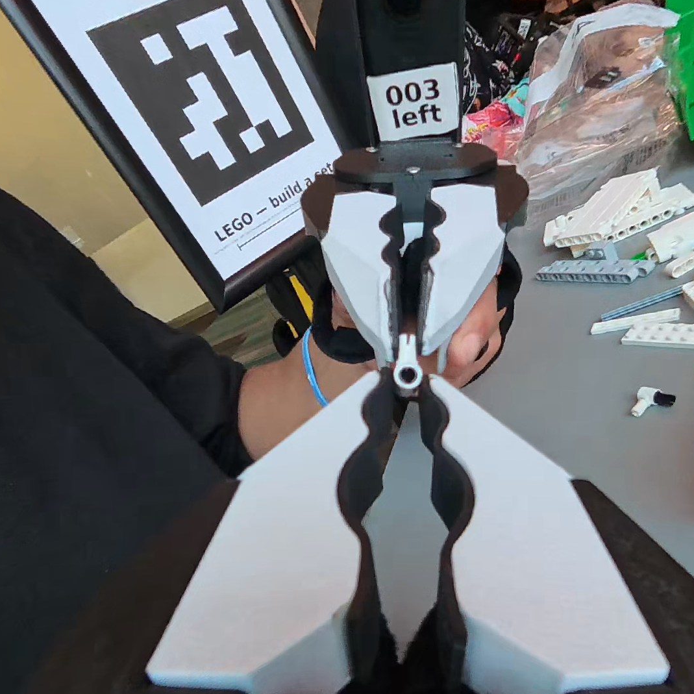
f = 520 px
- Need depth of point (239, 175) from the camera. In millimetres, please. Use a full sentence.
- Point (239, 175) is at a depth of 577mm.
- Need depth of point (94, 198) from the camera. In millimetres, please. Use a full sentence.
- Point (94, 198) is at a depth of 3567mm.
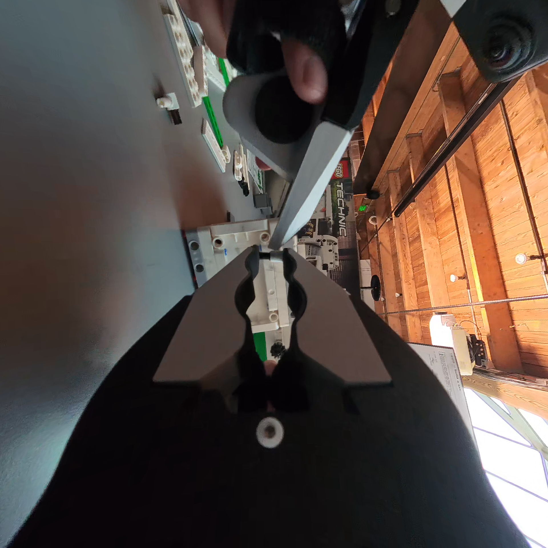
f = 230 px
- Need depth of point (32, 447) from the camera. In millimetres, please. Use a full sentence.
- Point (32, 447) is at a depth of 66mm.
- Need depth of point (521, 528) from the camera. In millimetres, please. Use a full sentence.
- Point (521, 528) is at a depth of 3909mm.
